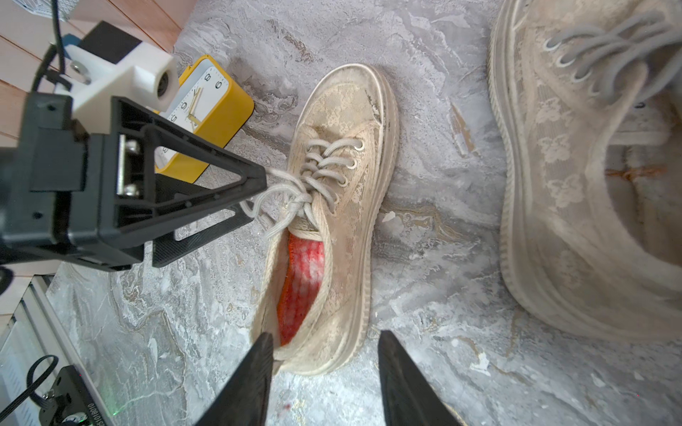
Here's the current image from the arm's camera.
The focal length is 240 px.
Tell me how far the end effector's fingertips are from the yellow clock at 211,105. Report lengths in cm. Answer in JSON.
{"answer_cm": 31.4}

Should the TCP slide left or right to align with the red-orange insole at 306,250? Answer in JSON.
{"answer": "left"}

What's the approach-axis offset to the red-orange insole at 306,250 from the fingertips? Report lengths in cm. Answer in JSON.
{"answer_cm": 9.0}

